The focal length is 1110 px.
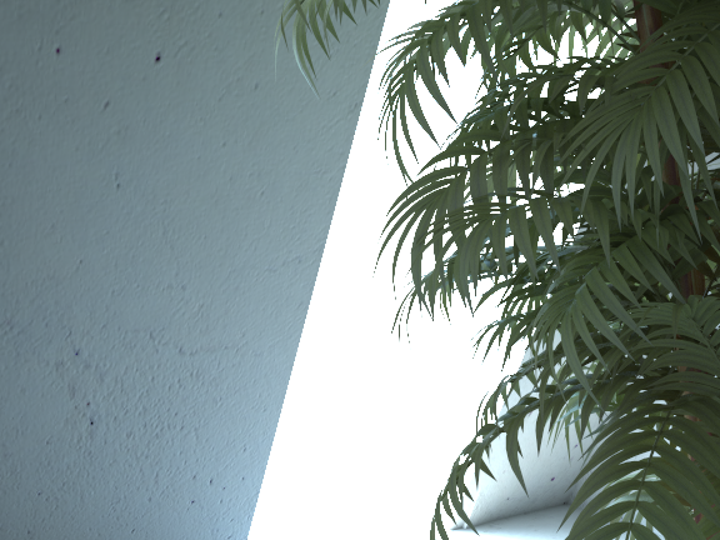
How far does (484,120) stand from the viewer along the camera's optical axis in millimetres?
1082

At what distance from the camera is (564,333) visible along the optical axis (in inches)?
40.5

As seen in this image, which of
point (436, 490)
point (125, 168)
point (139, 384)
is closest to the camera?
point (125, 168)

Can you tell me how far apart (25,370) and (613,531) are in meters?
1.46

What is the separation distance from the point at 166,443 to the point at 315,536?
86 centimetres

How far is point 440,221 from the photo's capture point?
1.00 metres

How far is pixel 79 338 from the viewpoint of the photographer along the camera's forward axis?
2.18 m

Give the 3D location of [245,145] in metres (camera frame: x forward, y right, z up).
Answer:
(2.05, -0.21, 0.23)

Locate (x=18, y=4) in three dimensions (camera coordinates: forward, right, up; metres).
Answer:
(1.71, -0.51, 0.40)

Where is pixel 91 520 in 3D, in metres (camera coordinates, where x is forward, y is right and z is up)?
(2.54, -0.61, -0.57)

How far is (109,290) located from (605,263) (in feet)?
4.27

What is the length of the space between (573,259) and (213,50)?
97cm

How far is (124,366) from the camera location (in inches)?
89.7

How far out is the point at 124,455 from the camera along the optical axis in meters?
2.45

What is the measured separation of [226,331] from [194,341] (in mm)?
70

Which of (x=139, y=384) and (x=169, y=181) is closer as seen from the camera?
(x=169, y=181)

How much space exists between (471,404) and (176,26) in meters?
1.58

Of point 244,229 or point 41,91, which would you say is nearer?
point 41,91

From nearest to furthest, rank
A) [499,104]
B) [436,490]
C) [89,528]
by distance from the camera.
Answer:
[499,104] < [89,528] < [436,490]

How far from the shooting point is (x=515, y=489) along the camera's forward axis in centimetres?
325

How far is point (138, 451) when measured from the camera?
8.06 feet

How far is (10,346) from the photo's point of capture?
212cm

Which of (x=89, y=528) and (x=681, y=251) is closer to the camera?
(x=681, y=251)
